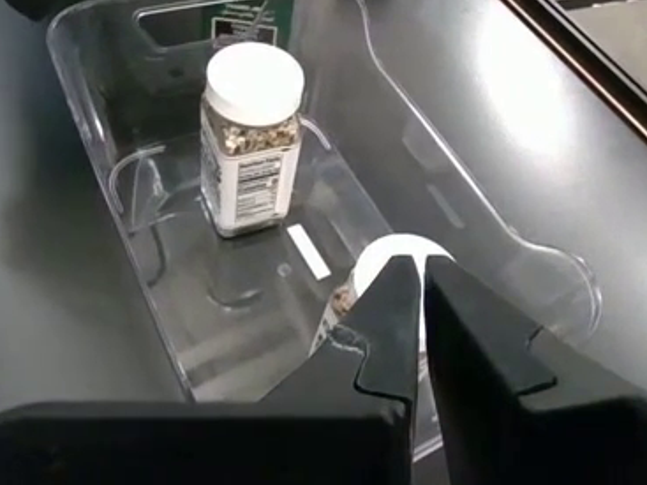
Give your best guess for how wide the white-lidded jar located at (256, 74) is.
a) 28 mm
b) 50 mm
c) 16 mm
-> b
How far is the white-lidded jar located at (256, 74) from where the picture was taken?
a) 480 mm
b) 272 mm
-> b
